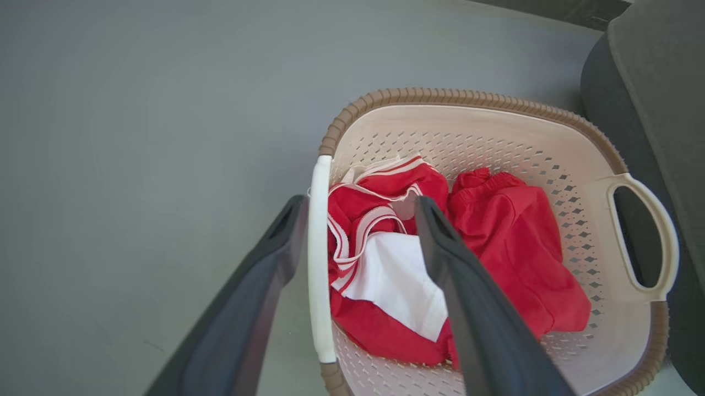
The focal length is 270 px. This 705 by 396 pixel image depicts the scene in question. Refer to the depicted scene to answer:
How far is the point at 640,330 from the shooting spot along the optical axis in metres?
0.181

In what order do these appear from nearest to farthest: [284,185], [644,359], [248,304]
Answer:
[248,304] → [644,359] → [284,185]

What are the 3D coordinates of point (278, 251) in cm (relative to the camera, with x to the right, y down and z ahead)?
(-2.0, 1.7, 7.4)

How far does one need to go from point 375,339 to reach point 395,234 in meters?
0.079

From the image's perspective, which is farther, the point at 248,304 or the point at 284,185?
the point at 284,185

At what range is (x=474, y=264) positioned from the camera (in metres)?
0.073

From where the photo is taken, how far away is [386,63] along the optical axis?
1.098 ft

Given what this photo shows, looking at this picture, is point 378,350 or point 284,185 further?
point 284,185

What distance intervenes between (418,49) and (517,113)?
0.188 m

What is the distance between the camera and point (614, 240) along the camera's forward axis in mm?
207

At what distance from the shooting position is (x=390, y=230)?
230 mm

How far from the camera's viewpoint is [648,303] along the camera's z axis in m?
0.184

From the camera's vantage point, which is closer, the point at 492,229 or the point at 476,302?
the point at 476,302

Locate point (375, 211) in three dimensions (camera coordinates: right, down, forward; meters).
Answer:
(0.020, 0.019, 0.225)

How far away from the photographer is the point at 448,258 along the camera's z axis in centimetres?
7.6

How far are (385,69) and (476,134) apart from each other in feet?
0.532

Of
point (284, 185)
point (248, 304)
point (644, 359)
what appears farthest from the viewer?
point (284, 185)

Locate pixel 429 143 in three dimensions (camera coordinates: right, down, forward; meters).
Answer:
(0.065, -0.038, 0.227)

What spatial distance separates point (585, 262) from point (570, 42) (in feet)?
1.200

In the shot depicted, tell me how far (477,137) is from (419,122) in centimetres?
5.7

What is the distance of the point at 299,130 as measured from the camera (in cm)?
30.3

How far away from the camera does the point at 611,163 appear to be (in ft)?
0.679

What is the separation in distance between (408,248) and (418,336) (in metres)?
0.064
